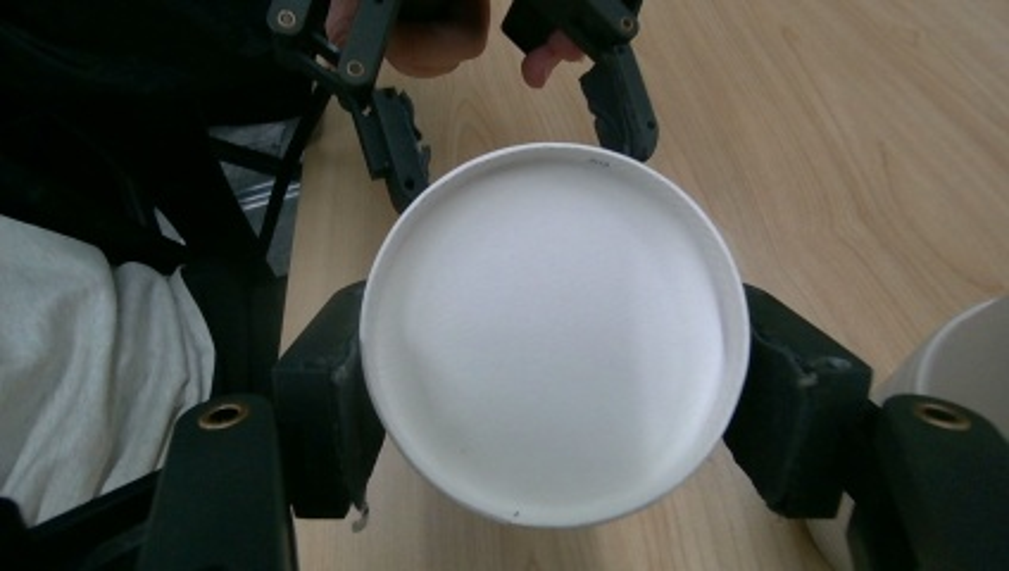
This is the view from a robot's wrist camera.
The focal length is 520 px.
<question>width of the paper cup at (555, 327)? Report lengths in centimetres. A rough figure will do. Reply in plain English.</question>
<answer>A grasp on the paper cup at (555, 327) requires a jaw opening of about 6 cm.</answer>
<question>Guess how far the paper cup at (555, 327) is from the lens. Report lengths in centimetres. A rough figure will do. Reply in plain English.</question>
<answer>Along the camera's viewing axis, the paper cup at (555, 327) is 8 cm out.</answer>
